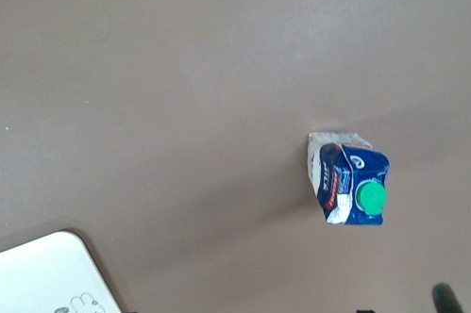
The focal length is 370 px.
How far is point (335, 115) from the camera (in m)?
0.563
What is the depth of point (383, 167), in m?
0.393
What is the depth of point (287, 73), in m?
0.545
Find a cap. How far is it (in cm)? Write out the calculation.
Position in the image: (372, 198)
Opposite edges: (371, 181), (371, 216)
Size in pixels = 216 − 181 = 35 px
Actual size ≈ 3.7 cm
Distance from the camera = focal length × actual size ÷ size in pixels = 370 × 3.7 ÷ 35 = 39.1 cm
